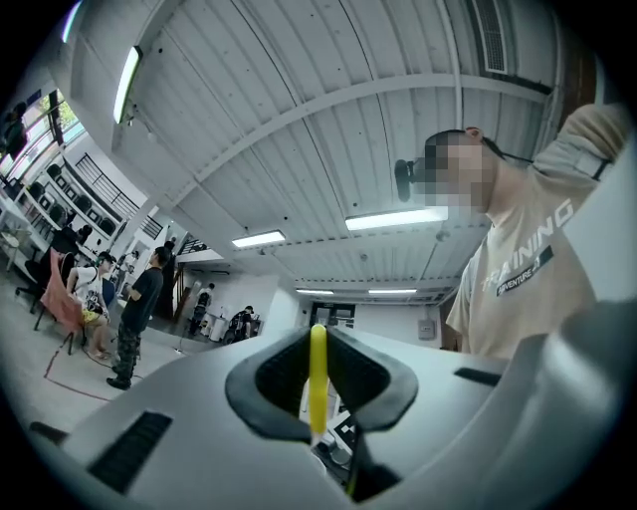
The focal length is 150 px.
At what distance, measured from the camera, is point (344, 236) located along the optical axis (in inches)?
103.39

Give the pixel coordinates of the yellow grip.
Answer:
(318, 374)

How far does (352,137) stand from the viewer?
4.157 ft

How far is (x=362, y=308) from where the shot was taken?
5410 mm

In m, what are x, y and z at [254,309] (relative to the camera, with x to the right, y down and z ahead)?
(-1.853, 1.652, 4.125)

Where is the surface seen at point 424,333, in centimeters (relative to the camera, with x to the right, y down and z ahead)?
(356.7, 263.4, 400.2)

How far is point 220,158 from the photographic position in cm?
146.5

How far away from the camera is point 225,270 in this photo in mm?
5241

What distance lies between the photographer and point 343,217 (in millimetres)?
2233

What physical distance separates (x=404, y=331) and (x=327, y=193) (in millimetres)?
5125

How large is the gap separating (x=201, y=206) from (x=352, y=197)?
2796 millimetres

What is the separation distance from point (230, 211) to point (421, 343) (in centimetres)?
646.3

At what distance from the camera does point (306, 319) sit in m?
5.640

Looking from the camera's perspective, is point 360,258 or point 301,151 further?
point 360,258

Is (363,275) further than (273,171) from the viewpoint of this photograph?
Yes

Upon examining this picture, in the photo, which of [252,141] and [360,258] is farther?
[360,258]

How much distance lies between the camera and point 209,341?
11.200 ft

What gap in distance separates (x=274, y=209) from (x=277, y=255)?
1.256 m
